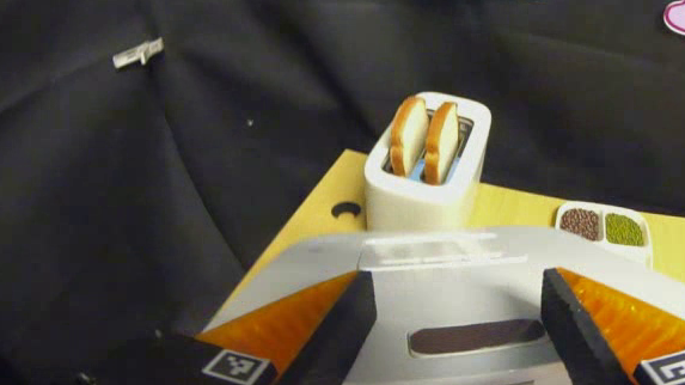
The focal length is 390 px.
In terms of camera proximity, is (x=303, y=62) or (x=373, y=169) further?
(x=303, y=62)

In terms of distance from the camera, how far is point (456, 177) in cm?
42.3

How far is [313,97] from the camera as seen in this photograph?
2.238ft

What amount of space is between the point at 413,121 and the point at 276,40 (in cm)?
33.9

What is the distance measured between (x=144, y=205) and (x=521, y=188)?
30.99 inches

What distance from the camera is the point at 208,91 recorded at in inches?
28.65

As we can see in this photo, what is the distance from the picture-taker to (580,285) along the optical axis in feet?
0.411

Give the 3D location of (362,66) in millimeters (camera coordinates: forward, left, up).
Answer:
(578, -27, 226)

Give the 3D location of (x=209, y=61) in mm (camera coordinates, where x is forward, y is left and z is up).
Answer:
(670, 270, 261)

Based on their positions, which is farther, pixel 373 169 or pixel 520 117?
pixel 520 117

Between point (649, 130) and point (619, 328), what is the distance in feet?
1.763

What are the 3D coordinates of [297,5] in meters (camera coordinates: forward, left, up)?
(0.543, 0.090, 0.327)

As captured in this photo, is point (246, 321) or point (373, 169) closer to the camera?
point (246, 321)

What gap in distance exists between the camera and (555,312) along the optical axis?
0.125 metres

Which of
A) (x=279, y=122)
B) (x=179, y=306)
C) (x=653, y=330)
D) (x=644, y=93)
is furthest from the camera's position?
(x=179, y=306)

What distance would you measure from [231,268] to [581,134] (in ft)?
3.229

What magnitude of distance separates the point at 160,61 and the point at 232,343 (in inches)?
28.70

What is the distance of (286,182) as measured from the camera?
0.882m

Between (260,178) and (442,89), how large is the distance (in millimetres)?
501

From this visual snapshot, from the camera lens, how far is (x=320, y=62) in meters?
0.610

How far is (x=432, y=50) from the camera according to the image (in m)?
0.512

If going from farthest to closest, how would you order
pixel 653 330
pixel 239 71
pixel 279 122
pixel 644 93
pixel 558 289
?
pixel 279 122
pixel 239 71
pixel 644 93
pixel 558 289
pixel 653 330

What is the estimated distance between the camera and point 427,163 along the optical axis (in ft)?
1.385
